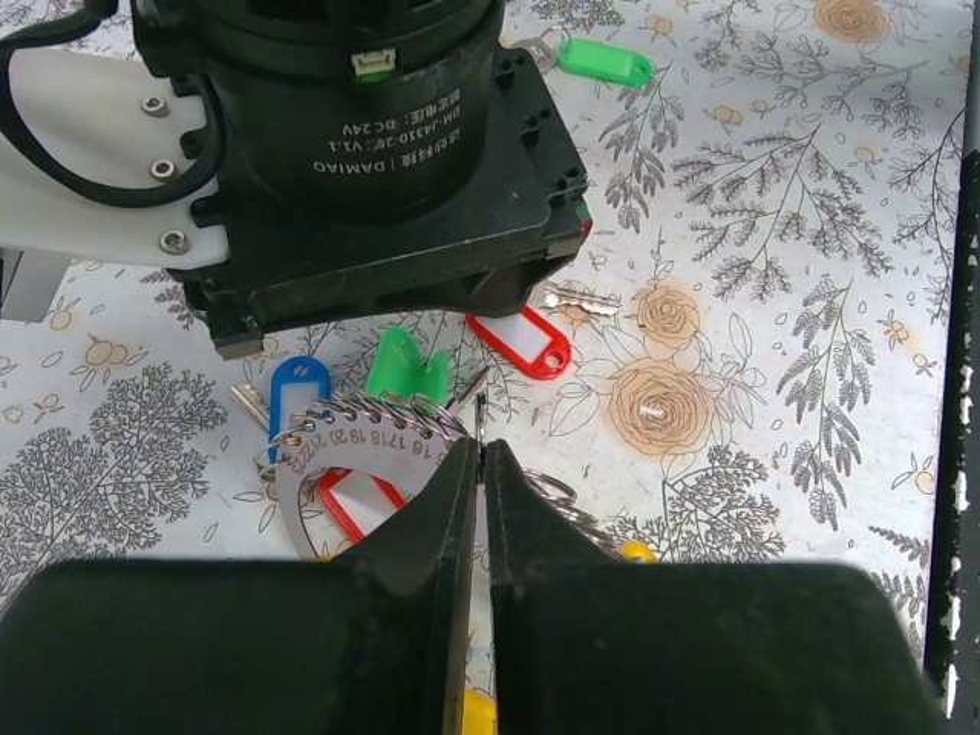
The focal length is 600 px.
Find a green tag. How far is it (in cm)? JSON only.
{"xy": [584, 57], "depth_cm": 29.8}
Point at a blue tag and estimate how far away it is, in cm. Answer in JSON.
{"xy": [300, 382], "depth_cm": 23.0}
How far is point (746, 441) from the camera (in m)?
0.227
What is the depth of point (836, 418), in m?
0.231
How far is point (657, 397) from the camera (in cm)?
23.3
